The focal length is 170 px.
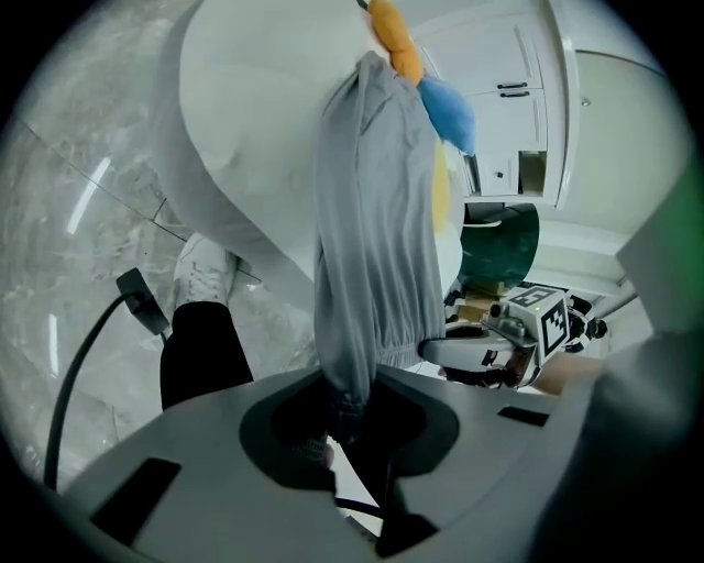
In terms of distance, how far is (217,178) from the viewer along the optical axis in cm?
10.5

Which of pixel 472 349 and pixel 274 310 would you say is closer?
pixel 472 349

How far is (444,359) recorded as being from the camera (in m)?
0.149

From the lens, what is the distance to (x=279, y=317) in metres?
0.379

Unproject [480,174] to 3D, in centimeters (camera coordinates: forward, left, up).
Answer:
(66.6, -71.6, 59.5)

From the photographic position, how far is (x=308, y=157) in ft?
0.455

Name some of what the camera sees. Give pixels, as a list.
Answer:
- white shoe (204, 271)
- shorts (369, 220)

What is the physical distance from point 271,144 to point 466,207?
1853 mm

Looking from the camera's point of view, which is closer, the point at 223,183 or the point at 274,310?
the point at 223,183

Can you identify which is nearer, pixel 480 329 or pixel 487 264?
pixel 480 329

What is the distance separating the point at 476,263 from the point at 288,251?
1.632 m

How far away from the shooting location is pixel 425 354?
0.506 ft

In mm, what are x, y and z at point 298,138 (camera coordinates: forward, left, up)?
(128, 49, 142)

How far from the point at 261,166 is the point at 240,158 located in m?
0.020

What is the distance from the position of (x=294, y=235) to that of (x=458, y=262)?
559mm

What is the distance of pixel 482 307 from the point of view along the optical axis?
5.571ft

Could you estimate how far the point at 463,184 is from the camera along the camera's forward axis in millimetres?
788

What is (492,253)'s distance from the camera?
43.88 inches
